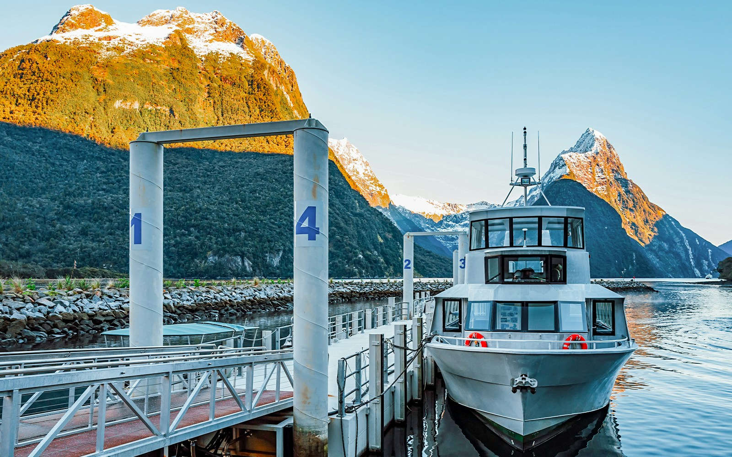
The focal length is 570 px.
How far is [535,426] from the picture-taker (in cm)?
1348

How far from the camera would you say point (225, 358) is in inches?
385

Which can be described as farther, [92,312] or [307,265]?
[92,312]

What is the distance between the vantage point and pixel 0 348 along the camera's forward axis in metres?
26.7

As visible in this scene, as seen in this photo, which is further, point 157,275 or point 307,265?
point 157,275

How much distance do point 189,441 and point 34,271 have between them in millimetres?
68401

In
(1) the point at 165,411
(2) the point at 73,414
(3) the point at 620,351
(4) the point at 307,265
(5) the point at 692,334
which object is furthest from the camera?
(5) the point at 692,334

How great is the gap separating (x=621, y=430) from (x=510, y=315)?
4891 mm

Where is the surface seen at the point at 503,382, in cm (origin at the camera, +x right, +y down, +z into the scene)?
(323, 363, 1346)

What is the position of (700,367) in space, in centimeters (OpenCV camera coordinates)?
(1622, 675, 2772)

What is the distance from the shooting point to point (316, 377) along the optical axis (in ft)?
31.6

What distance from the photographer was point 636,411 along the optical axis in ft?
61.8

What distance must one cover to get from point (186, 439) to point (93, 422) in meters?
1.62

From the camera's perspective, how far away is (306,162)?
9.77 meters

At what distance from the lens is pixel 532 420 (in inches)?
526

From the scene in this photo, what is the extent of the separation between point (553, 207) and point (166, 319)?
2967cm

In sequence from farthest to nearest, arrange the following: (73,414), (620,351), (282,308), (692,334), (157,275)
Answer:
1. (282,308)
2. (692,334)
3. (620,351)
4. (157,275)
5. (73,414)

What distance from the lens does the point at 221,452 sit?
1016 cm

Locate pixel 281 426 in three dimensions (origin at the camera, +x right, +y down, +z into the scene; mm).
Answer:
(-1471, 3431, 9914)

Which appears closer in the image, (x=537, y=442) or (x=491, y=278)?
(x=537, y=442)

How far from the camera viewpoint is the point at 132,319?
11.6 meters

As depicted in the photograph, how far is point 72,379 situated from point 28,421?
295cm

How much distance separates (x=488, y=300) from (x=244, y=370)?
270 inches
